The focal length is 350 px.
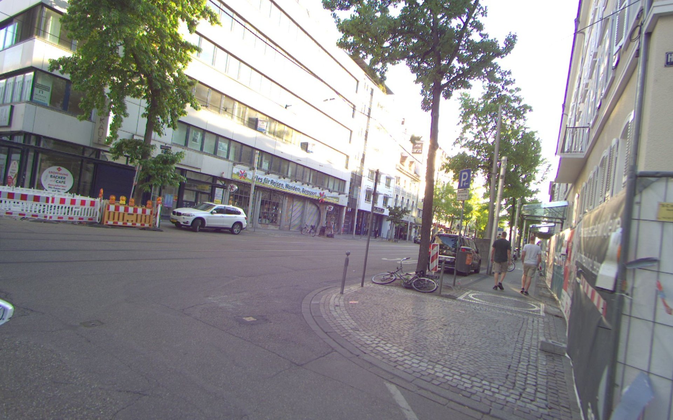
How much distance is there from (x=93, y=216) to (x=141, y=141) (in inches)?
168

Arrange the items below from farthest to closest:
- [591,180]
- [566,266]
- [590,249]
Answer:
1. [591,180]
2. [566,266]
3. [590,249]

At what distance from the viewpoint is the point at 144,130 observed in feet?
70.3

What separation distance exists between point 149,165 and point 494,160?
2362 cm

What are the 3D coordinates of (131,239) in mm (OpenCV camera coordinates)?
(-7032, 678, 11809)

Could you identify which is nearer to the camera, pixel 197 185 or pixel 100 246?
pixel 100 246

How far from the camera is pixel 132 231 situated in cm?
1513

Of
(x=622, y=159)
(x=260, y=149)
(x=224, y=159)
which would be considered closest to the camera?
(x=622, y=159)

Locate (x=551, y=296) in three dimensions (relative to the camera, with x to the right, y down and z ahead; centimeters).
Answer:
(672, 235, 1089)

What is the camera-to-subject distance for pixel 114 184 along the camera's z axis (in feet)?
68.3

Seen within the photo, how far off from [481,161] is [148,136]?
73.1 feet

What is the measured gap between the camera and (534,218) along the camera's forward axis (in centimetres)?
2247

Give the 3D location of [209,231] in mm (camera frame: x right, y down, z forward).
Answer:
(-8064, 721, 21743)

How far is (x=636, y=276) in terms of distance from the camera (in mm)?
1950

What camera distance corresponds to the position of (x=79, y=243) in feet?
31.5

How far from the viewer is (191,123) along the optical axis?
2416cm

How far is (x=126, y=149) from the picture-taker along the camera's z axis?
17041 millimetres

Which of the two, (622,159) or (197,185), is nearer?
(622,159)

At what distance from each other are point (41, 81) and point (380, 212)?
1686 inches

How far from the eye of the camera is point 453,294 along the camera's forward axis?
9147mm

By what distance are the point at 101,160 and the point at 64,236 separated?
32.9ft

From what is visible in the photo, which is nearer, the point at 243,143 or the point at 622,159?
the point at 622,159

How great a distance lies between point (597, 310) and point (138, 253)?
10.1m
